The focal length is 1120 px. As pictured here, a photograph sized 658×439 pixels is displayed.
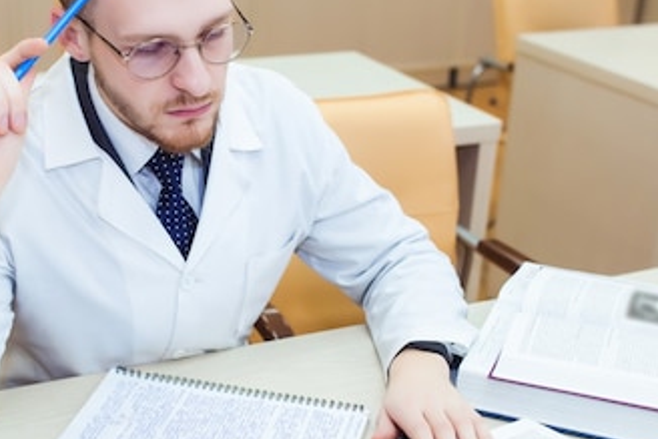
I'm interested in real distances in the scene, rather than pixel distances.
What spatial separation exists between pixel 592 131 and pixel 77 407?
71.8 inches

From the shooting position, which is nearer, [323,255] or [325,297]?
[323,255]

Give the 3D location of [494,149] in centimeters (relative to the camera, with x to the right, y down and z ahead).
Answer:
(32, -14, 221)

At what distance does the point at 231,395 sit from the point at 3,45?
3.26 metres

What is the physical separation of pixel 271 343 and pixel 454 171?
2.05ft

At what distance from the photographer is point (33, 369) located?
1417 millimetres

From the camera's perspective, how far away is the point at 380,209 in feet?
5.04

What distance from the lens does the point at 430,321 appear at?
128 cm

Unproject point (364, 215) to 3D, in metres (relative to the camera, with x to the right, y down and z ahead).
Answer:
(0.05, 0.00, 1.53)

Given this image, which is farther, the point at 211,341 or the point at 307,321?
the point at 307,321

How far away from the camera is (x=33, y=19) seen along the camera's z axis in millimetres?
4147

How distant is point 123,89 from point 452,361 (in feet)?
1.58

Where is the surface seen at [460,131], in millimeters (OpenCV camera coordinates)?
(247, -165, 2147)

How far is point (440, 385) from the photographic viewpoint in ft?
3.79

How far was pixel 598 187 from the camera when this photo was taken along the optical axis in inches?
107

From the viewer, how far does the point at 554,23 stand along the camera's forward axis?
325 cm

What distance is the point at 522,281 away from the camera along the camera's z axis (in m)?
1.38

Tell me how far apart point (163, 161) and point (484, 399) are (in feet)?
1.60

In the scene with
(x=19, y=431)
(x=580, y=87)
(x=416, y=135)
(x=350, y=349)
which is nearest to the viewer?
(x=19, y=431)

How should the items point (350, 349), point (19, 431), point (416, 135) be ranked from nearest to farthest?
point (19, 431), point (350, 349), point (416, 135)

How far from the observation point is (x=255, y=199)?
1429mm

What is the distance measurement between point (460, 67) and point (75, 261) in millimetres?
3836

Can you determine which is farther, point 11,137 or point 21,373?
point 21,373
